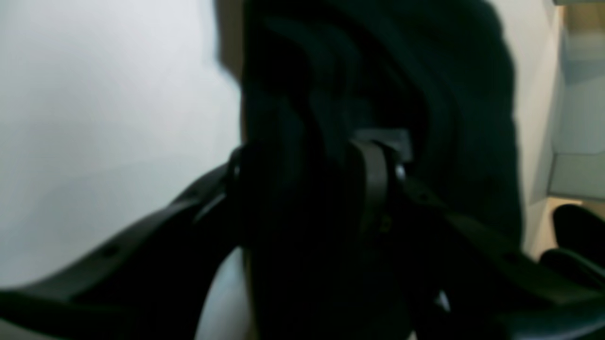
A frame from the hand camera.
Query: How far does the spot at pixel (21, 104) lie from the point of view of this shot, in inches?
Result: 3.1 inches.
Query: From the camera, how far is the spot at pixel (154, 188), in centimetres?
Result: 10.2 centimetres.
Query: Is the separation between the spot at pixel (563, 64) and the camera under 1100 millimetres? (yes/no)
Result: Yes.
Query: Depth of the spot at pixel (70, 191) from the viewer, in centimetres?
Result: 8.8 centimetres.
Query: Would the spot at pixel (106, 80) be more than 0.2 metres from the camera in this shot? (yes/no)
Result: No.
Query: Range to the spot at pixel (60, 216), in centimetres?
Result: 8.7 centimetres.
